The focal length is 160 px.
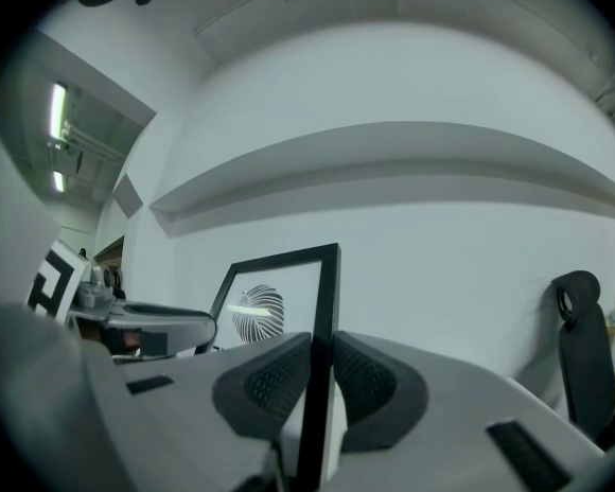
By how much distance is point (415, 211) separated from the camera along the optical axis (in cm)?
39.1

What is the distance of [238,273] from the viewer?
0.183 metres

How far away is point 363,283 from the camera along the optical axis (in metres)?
0.403

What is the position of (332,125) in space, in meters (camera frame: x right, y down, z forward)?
(0.056, -0.293, 0.337)

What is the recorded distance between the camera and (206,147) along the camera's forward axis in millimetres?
487

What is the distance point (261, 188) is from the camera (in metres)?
0.559

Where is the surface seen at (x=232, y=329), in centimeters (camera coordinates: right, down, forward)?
(-7.7, 8.3, 14.3)

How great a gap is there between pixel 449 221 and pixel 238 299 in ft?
1.718

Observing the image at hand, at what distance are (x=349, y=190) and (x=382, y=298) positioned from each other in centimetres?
32.7

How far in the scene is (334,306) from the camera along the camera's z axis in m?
0.122

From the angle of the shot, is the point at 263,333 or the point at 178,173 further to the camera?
the point at 178,173

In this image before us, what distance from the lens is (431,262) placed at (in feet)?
1.159

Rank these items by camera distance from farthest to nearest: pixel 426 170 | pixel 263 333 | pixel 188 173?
pixel 188 173
pixel 426 170
pixel 263 333

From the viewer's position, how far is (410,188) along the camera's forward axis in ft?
1.330

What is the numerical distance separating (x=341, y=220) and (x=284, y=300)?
359 mm

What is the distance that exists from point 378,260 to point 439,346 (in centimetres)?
29.6

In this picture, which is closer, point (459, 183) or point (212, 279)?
point (459, 183)

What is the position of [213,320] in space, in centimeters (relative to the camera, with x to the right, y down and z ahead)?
(-10.1, 7.8, 14.9)

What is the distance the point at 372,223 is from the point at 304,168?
269 mm

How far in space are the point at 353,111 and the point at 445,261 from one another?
0.457 meters

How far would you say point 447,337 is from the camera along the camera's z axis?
0.973 feet

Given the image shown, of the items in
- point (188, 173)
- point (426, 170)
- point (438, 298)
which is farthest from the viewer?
point (188, 173)

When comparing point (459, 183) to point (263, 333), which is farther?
point (459, 183)
